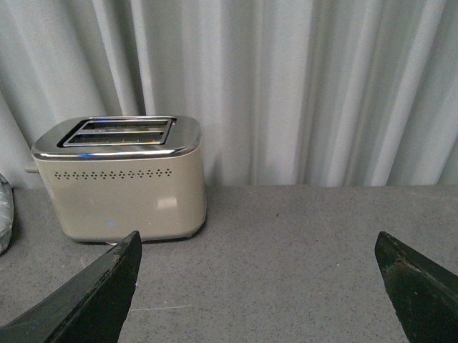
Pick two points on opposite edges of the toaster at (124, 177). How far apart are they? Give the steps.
True span ≈ 23.7 cm
Edge pixels: (44, 183), (203, 173)
Apparent span = √((203 − 44)² + (183 − 173)²) = 159 px
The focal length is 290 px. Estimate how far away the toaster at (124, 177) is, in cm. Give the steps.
Depth = focal length × true span ÷ apparent span = 290 × 23.7 ÷ 159 = 43.2 cm
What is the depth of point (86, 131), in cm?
45.5
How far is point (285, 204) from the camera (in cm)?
58.9
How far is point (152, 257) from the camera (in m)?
0.465
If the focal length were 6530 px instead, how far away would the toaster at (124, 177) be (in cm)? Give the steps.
Depth = focal length × true span ÷ apparent span = 6530 × 23.7 ÷ 159 = 973.3 cm
